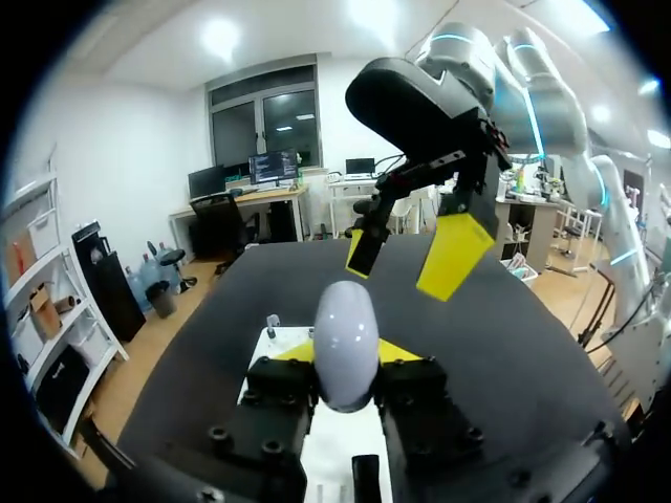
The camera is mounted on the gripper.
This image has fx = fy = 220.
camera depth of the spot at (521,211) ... 53.9 in
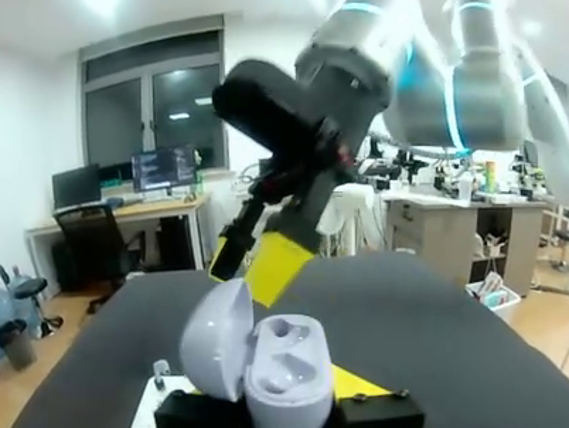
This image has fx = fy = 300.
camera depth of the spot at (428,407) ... 8.7 in
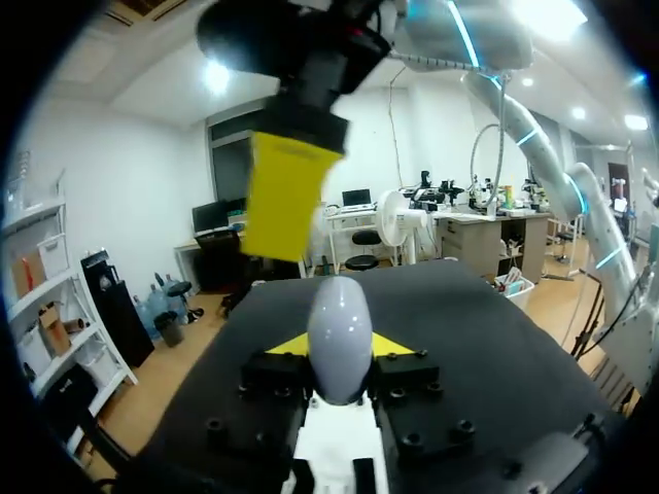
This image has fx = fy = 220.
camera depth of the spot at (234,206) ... 116.7 in
